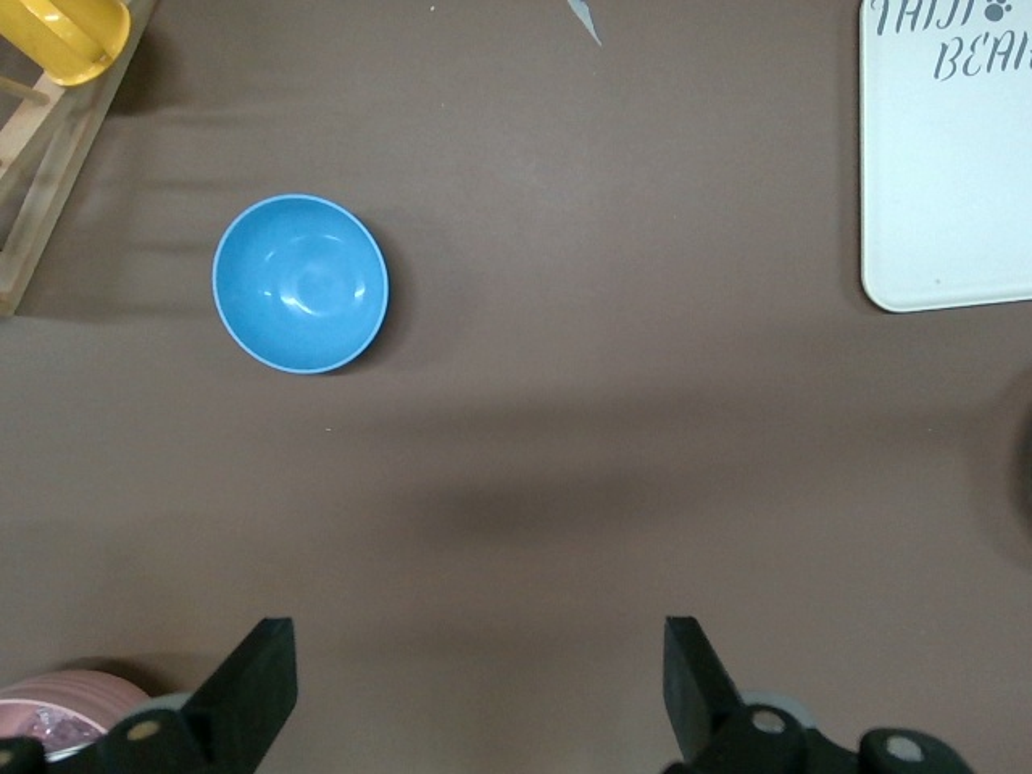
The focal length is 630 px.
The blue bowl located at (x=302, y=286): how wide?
Around 133 mm.
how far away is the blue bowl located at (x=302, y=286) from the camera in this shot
Around 514 mm.
